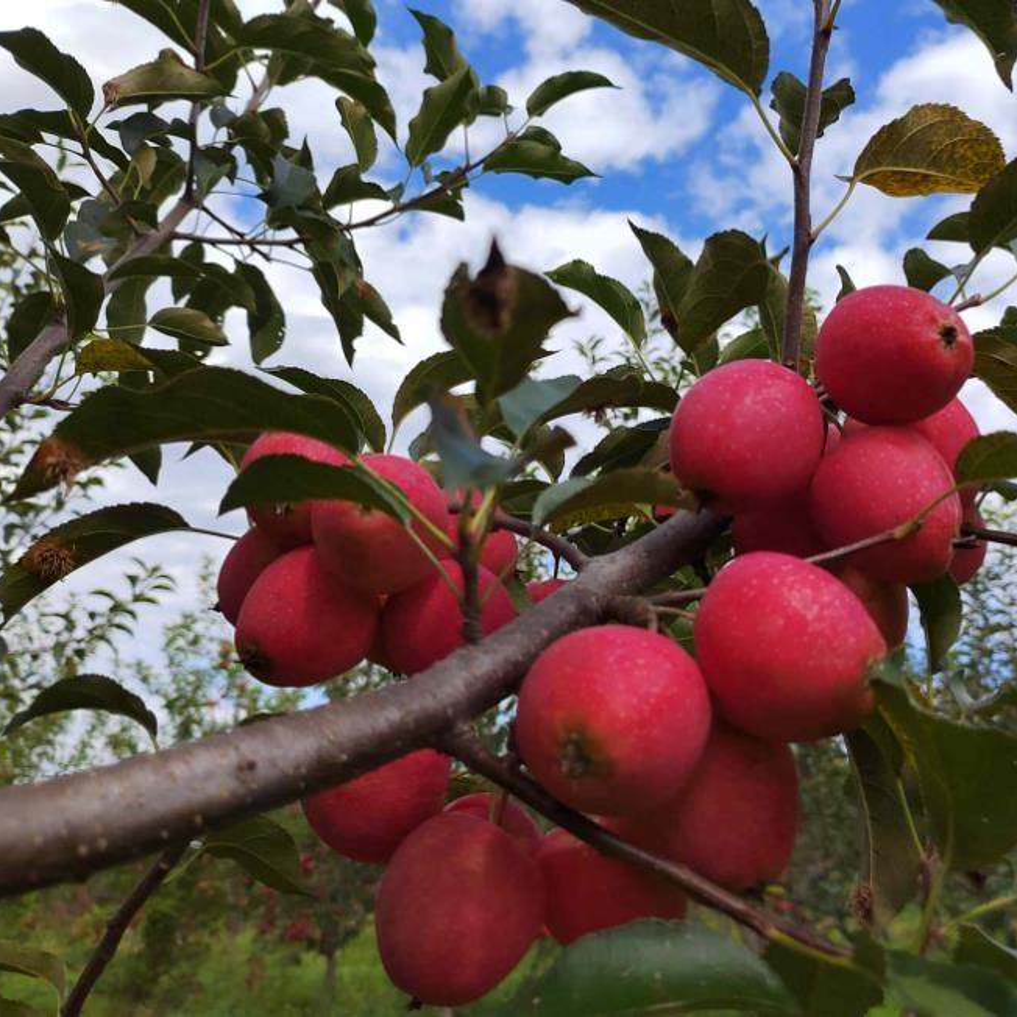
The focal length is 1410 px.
The real-world width of the ripe red fruit near (612, 718) is close to 0.04 m.
The distance from the ripe red fruit near (612, 718) to the yellowing leaf near (930, 153) is 0.23 m.
distance from the small twig near (632, 853) to the green leaf near (177, 420) is roughly 0.14 m
The camera sees the yellowing leaf near (930, 153) at a depth of 0.42 m.
